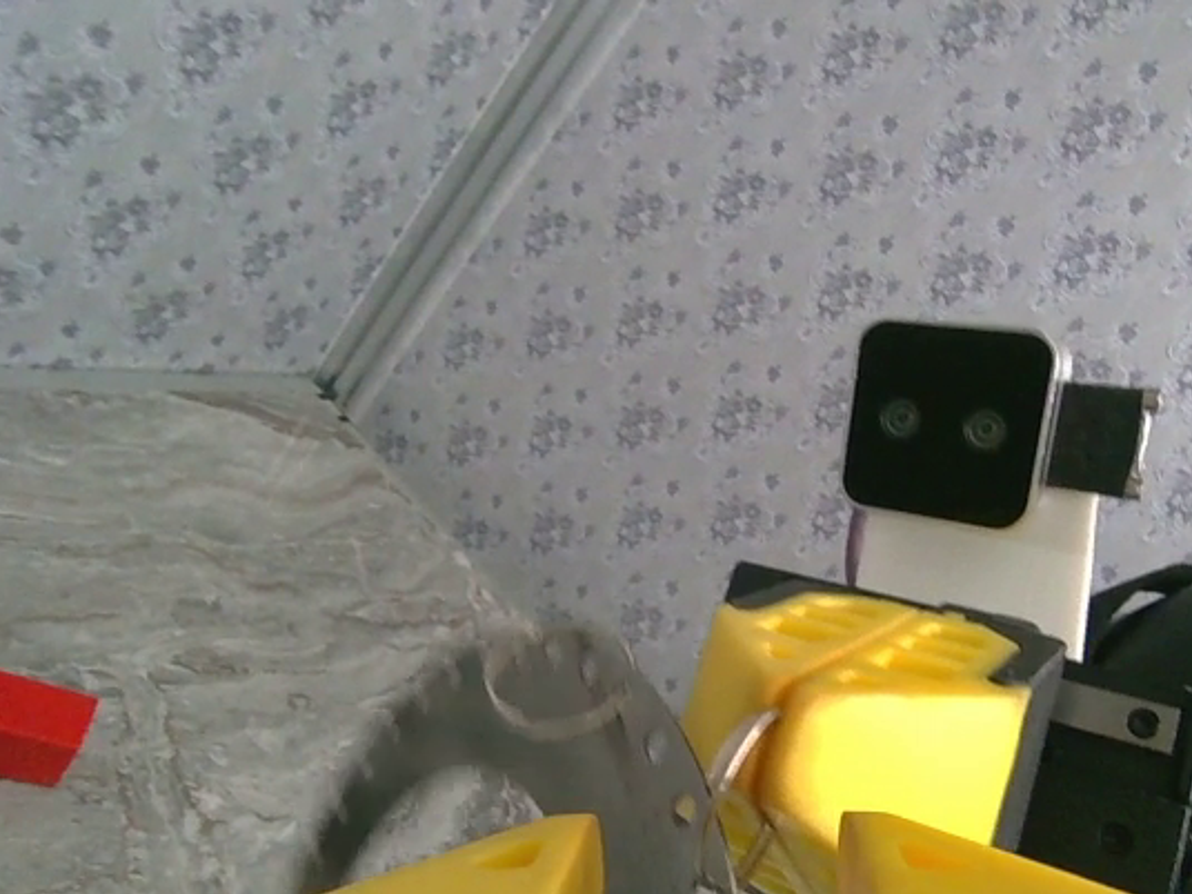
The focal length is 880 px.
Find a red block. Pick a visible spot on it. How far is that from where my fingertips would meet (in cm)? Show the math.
Where the fingertips would meet: pixel (716, 863), depth ≈ 9.3 cm
Red block: pixel (34, 721), depth ≈ 35.9 cm
Ahead = object depth - fingertip depth = 35.9 - 9.3 = 26.6 cm
Right of the fingertips ≈ -28.1 cm
Down from the fingertips ≈ 4.3 cm
Straight-line distance = sqrt(ahead^2 + right^2 + down^2) = sqrt(26.6^2 + (-28.1)^2 + 4.3^2) = 38.9 cm
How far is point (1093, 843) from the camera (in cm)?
16.5
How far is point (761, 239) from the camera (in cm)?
69.3
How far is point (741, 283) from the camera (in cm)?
70.3
